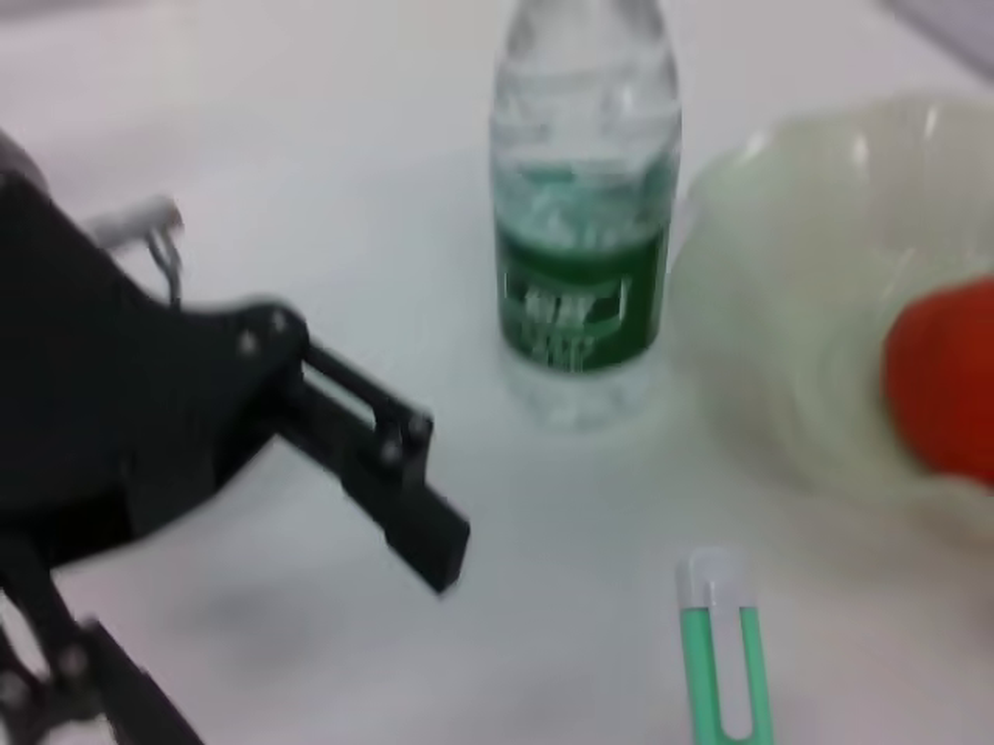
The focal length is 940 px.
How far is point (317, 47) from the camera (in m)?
0.550
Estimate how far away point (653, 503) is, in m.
0.325
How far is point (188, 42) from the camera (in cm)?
55.8
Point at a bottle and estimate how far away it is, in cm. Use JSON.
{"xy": [584, 123], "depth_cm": 26.2}
